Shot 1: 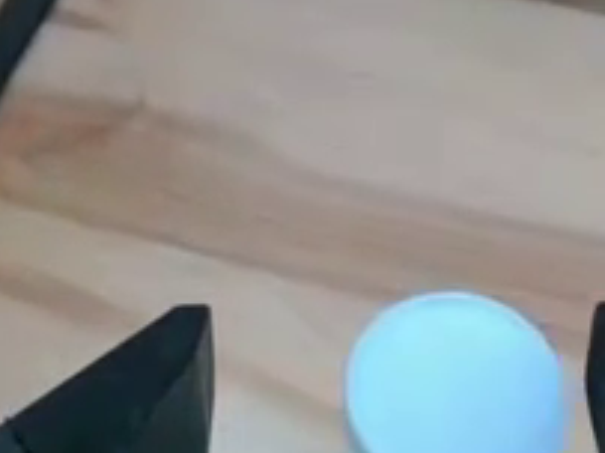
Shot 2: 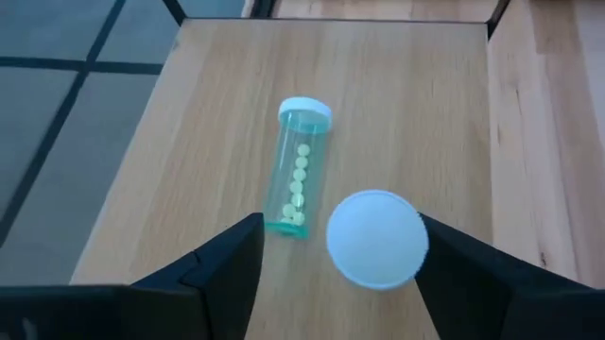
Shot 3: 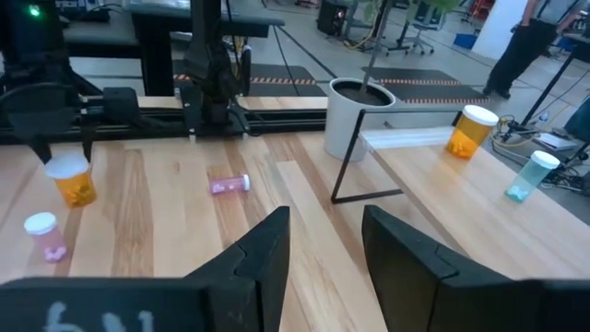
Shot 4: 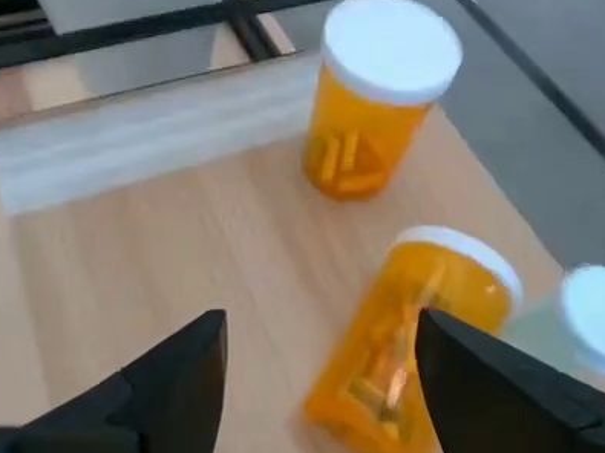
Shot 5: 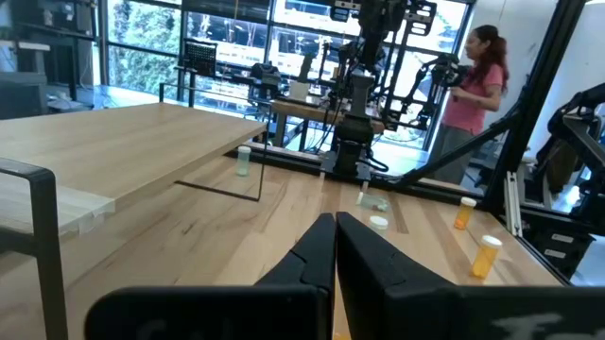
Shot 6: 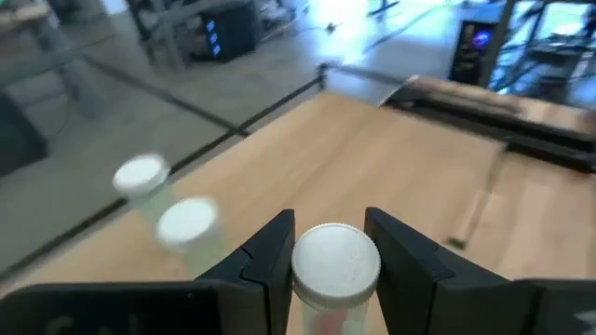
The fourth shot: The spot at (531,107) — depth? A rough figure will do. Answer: Approx. 171 centimeters.
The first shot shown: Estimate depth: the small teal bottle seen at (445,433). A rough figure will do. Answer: Approx. 11 centimeters.
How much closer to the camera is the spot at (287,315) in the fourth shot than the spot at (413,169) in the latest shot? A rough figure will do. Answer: 6 centimeters.
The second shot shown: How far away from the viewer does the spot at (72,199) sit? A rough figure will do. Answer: Approx. 131 centimeters.
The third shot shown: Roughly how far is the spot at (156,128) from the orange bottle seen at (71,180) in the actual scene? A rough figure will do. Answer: Approx. 20 centimeters.
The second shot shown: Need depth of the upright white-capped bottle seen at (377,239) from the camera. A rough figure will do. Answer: Approx. 8 centimeters.
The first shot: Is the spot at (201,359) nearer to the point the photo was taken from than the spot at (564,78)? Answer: Yes.
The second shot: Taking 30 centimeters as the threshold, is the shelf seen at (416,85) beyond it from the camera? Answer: No.
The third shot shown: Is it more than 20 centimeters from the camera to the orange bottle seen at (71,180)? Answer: Yes.
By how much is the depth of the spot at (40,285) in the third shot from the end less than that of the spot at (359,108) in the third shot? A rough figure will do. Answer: 37 centimeters.
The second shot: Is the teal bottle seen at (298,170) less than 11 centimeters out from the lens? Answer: No.
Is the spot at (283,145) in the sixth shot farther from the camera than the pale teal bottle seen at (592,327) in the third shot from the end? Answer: Yes.
